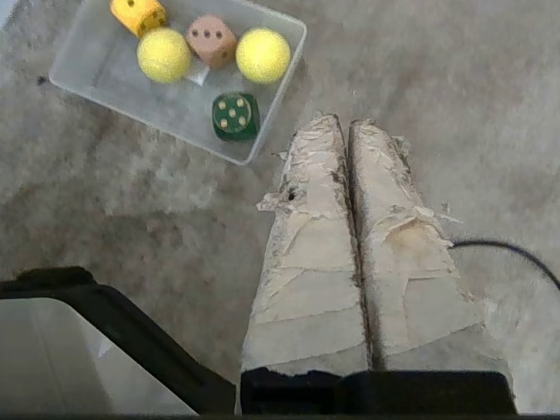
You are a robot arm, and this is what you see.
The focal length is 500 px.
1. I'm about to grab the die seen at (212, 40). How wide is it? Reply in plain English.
The die seen at (212, 40): about 6.4 cm.
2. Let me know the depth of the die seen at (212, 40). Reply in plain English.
Roughly 59.5 cm.
